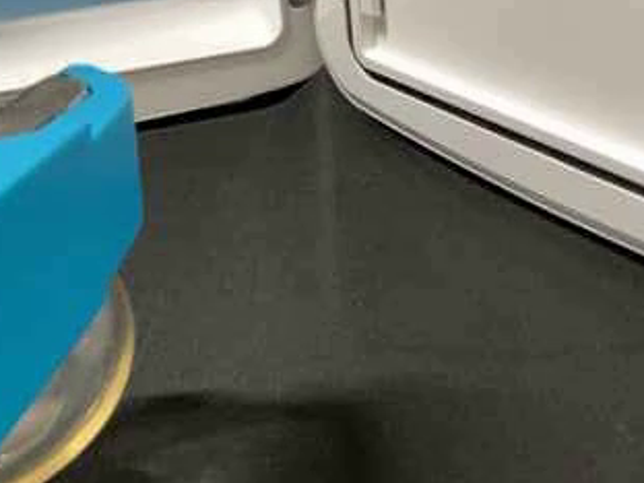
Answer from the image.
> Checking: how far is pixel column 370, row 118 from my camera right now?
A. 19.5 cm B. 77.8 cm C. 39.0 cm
C
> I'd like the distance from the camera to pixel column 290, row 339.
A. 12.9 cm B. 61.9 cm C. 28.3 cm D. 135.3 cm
C
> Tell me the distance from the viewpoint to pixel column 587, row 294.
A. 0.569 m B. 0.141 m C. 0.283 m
C
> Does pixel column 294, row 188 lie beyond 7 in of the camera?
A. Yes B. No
A
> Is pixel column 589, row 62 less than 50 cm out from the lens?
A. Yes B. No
A
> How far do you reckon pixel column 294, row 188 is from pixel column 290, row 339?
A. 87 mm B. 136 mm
A
